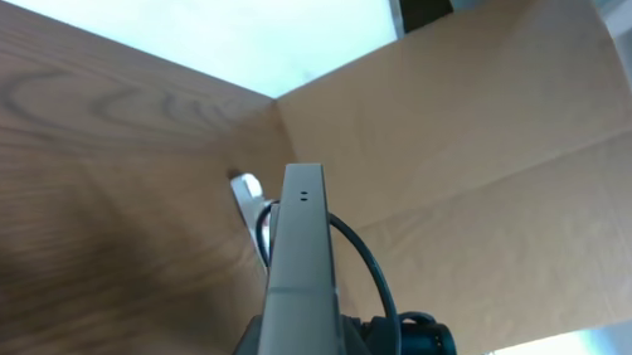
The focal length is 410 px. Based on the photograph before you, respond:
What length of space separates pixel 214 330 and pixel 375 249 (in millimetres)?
608

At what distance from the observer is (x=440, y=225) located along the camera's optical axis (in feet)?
3.299

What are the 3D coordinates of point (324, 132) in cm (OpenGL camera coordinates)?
(2.1, 11.7, -108.2)

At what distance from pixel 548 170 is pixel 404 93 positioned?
0.377 meters

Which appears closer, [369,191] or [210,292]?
[210,292]

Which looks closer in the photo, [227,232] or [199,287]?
[199,287]

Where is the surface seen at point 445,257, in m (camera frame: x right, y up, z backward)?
(0.318, -0.197, -1.003)

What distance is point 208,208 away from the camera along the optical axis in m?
0.602

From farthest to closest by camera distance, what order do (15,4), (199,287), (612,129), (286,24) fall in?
(612,129) > (286,24) > (199,287) > (15,4)

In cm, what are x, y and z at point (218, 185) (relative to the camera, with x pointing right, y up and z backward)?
(-15.7, -1.3, -65.8)

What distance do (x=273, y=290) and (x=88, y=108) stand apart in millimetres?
449

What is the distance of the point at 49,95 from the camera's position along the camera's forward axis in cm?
40.6

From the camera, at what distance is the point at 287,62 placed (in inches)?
34.89

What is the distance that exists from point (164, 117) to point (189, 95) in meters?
0.113

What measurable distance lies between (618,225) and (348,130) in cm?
65.8

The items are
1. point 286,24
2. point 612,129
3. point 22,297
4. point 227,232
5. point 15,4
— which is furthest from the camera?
point 612,129

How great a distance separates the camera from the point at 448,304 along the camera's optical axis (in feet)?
3.283

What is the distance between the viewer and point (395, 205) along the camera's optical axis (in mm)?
1030

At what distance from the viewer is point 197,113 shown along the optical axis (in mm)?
681

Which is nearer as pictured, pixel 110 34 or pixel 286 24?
pixel 110 34

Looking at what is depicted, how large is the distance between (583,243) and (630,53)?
311.5 centimetres

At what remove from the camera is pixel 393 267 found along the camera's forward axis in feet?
3.386

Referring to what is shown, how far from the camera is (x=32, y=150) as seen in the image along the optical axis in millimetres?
363
